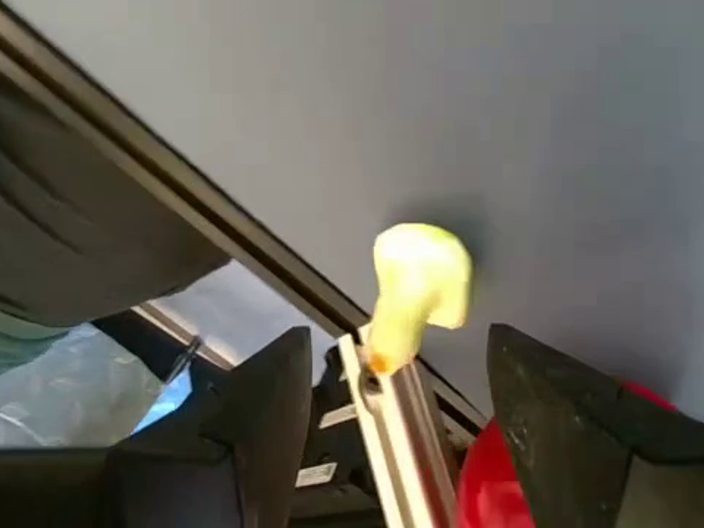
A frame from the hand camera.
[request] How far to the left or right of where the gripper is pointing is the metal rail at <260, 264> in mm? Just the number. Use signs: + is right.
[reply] -42
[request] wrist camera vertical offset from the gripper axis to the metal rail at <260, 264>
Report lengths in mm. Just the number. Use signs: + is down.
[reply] -4
